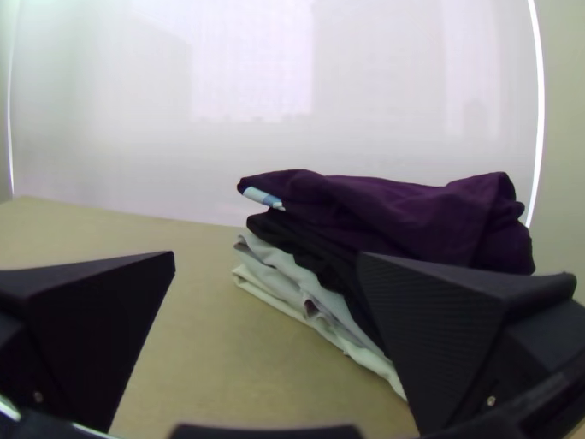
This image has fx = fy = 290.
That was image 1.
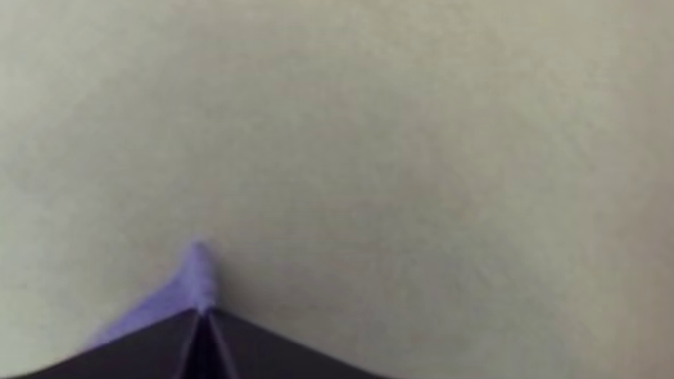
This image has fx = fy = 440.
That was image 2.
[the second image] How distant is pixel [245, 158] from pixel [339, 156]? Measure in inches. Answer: 1.1
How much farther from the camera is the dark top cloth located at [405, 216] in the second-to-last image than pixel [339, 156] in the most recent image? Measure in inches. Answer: 3.3
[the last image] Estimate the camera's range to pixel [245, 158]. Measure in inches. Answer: 5.2
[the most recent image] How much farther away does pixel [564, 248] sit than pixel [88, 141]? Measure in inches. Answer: 0.9
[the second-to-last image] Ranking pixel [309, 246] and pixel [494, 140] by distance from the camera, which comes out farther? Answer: pixel [494, 140]
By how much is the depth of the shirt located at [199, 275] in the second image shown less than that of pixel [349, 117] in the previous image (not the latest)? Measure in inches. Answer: 19.9
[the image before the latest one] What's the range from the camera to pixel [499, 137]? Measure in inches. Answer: 23.0
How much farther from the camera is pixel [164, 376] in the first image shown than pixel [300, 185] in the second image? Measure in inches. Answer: 3.1
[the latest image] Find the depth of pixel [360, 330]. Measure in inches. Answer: 5.0
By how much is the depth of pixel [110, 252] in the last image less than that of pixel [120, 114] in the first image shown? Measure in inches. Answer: 22.0
